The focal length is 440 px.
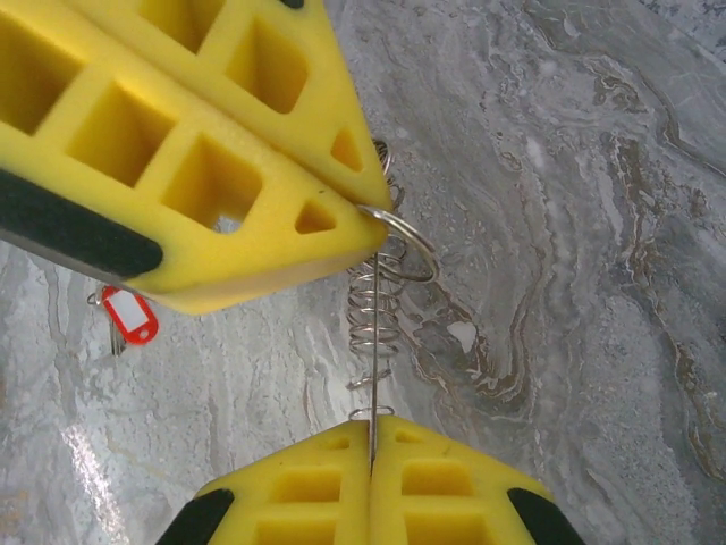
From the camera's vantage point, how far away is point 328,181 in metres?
0.065

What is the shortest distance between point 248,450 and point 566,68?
43.3 cm

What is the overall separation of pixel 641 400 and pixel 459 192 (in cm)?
19.2

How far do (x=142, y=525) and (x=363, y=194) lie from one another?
0.259 m

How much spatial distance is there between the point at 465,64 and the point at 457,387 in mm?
305

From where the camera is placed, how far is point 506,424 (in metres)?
0.276

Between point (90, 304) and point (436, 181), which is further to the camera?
point (436, 181)

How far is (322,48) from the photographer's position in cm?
6.4

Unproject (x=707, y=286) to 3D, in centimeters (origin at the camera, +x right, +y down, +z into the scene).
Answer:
(25.6, 1.0, 32.8)

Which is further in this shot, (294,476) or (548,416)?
(548,416)

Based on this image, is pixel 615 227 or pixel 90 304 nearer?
pixel 90 304

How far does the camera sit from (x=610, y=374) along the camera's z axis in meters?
0.294

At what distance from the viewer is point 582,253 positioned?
33.4 cm

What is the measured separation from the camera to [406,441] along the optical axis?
0.080 metres

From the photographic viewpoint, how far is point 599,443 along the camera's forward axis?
27.4cm

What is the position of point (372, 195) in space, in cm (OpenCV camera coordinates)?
(0.1, -1.2, 6.9)

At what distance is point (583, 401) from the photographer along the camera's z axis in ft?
0.934

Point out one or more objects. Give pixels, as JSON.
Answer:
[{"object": "keyring", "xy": [429, 252]}]
